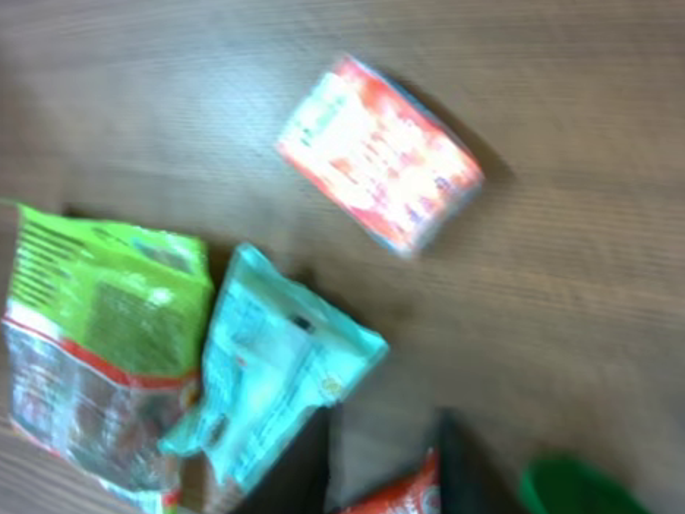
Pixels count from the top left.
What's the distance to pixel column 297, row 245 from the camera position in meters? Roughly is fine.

0.24m.

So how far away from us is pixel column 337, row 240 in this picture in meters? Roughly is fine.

0.23m.

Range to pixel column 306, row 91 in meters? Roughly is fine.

0.23m.

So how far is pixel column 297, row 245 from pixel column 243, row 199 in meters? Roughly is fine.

0.04m.

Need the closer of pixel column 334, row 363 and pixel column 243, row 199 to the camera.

Pixel column 334, row 363.

